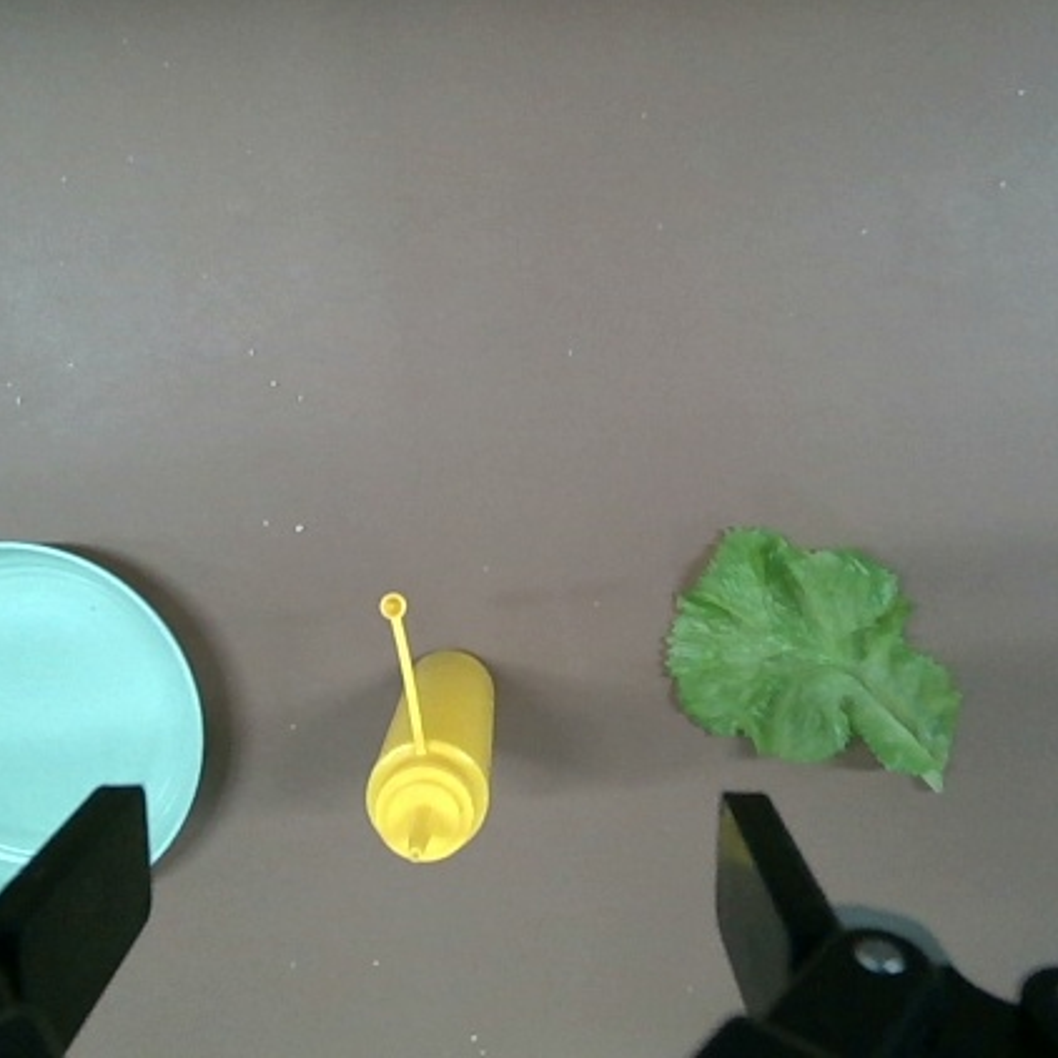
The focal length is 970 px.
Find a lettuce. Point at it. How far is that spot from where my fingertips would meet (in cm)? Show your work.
Where the fingertips would meet: at (443, 813), depth ≈ 16.4 cm
Lettuce: at (793, 658), depth ≈ 49.4 cm
Ahead = object depth - fingertip depth = 49.4 - 16.4 = 33.0 cm
Right of the fingertips ≈ 15.7 cm
Down from the fingertips ≈ 4.1 cm
Total distance = sqrt(ahead^2 + right^2 + down^2) = sqrt(33.0^2 + 15.7^2 + 4.1^2) = 36.8 cm
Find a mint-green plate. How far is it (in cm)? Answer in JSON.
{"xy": [8, 680], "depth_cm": 52.0}
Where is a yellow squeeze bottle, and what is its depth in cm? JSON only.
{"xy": [432, 770], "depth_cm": 36.6}
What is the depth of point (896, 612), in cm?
49.3
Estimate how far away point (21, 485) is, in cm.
51.7
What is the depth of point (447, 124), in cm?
49.4
